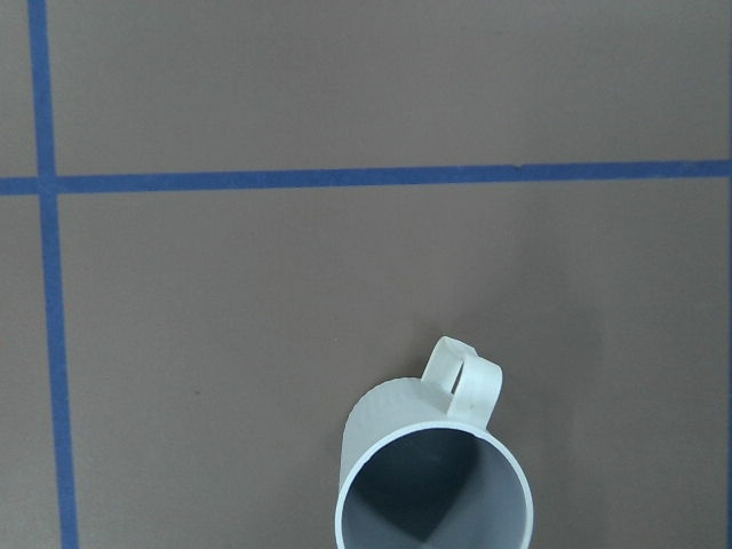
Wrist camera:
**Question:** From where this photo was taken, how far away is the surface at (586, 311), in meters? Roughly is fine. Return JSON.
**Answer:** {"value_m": 0.31}

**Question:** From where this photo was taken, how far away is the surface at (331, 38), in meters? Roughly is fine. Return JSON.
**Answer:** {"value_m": 0.30}

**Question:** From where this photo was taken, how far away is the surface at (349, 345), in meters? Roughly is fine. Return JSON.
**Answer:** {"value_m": 0.31}

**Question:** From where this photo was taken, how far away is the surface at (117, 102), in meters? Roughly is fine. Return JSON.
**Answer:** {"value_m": 0.30}

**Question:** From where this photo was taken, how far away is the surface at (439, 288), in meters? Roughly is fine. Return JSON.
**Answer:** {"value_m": 0.31}

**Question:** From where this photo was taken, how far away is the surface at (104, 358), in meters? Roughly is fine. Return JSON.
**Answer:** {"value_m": 0.30}

